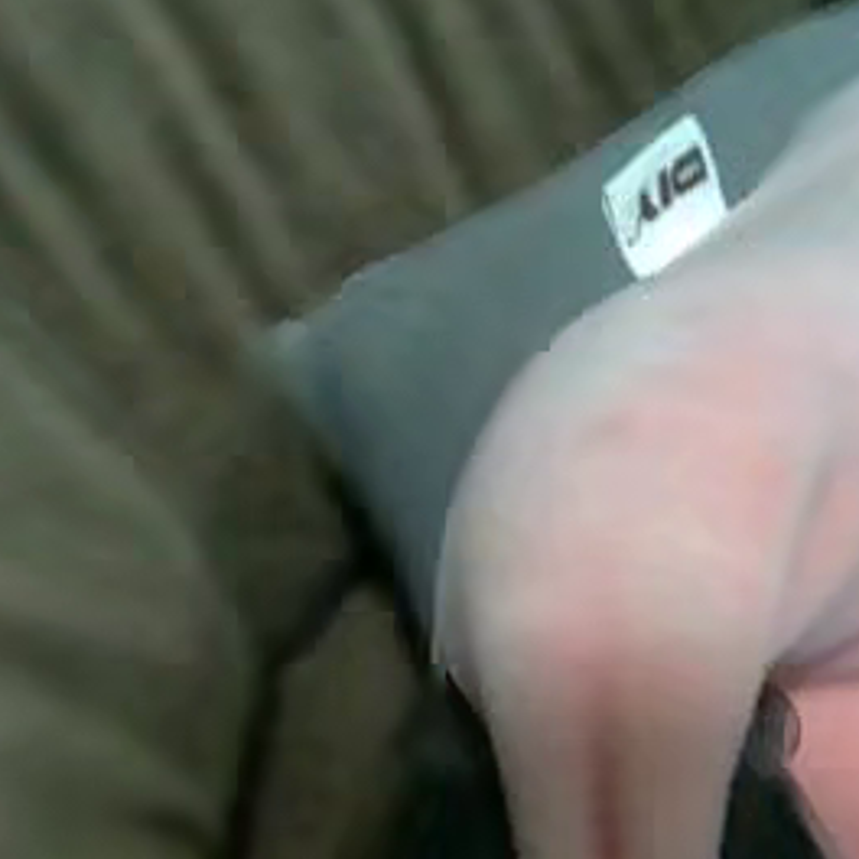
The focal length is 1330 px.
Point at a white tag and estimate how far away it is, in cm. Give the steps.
Pixel: (665, 193)
Edge pixels: (615, 238), (712, 160)
Apparent size = sqrt((712 - 615)^2 + (238 - 160)^2) = 124 px
True size ≈ 3.0 cm
Distance from the camera = focal length * true size / apparent size = 1330 * 3.0 / 124 = 32.2 cm
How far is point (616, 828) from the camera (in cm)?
6.9
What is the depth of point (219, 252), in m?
0.40
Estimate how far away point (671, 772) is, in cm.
6.9
